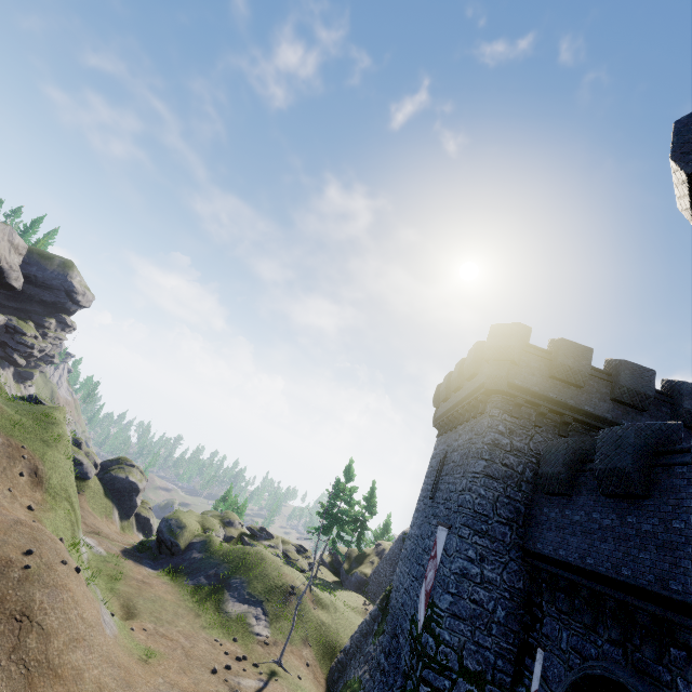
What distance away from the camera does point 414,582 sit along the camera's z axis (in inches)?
642

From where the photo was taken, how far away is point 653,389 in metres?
14.2

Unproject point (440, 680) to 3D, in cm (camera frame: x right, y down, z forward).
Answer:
(313, 1105, 1143)

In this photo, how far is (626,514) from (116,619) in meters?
19.4

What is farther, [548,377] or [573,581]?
[548,377]

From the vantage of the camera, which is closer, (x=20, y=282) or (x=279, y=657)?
(x=279, y=657)

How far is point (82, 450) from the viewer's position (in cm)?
3703

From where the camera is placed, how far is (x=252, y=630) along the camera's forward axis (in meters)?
18.6

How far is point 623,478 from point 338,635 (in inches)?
849

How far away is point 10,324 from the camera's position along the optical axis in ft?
201

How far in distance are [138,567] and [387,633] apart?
57.2 ft

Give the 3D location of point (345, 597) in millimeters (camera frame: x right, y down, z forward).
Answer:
(-48, 22501, 30969)

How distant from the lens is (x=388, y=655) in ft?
50.6

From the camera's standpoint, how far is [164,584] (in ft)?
71.2

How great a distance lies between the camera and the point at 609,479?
365 inches

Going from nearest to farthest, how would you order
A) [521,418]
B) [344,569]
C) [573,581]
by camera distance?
[573,581] < [521,418] < [344,569]

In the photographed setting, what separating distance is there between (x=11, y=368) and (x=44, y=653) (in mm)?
84170

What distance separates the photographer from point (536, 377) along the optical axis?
587 inches

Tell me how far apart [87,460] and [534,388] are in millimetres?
41701

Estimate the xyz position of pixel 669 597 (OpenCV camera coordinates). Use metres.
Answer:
(6.52, 5.06, 6.96)

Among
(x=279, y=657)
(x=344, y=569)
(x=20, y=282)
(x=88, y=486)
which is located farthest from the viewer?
(x=20, y=282)

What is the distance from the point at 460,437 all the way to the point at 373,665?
1119cm

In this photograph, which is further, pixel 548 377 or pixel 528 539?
pixel 548 377
